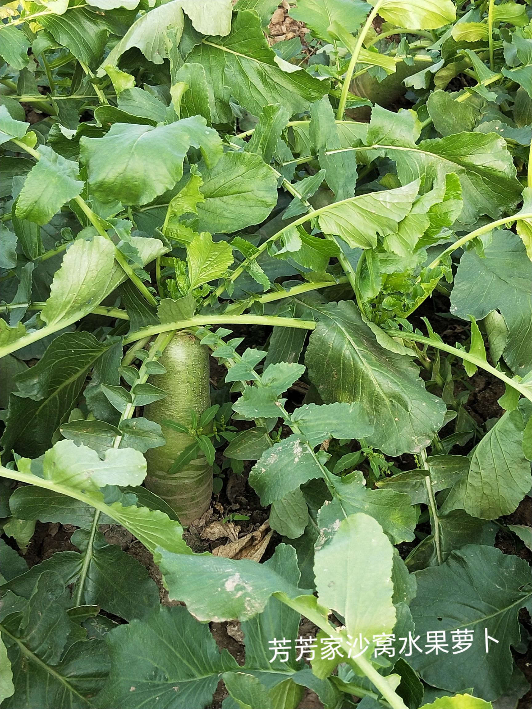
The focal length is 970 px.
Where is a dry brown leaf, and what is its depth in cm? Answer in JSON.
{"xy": [247, 545], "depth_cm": 85.0}
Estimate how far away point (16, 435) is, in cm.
79.4
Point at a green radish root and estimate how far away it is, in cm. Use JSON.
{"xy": [179, 410], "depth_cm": 81.9}
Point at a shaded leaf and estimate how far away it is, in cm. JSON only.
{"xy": [372, 379], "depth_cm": 79.1}
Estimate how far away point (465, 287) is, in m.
0.825
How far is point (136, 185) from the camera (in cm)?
68.8
